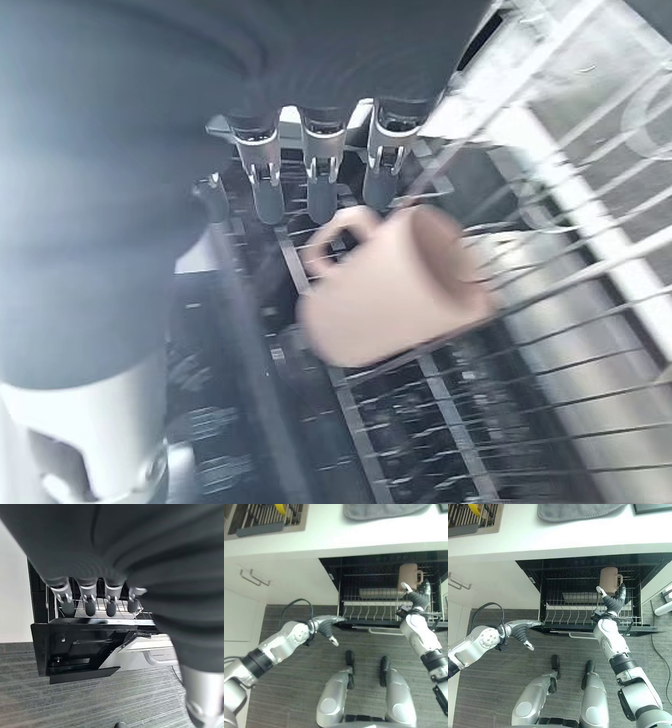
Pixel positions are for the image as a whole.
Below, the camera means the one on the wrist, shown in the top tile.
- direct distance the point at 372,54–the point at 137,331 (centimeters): 6.6
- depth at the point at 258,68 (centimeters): 6.4
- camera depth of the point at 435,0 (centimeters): 6.4
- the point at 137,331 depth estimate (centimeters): 6.1
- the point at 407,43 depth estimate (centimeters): 7.3
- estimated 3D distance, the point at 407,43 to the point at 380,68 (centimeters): 0.8
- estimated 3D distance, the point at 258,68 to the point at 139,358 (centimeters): 5.4
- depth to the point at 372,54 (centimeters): 7.4
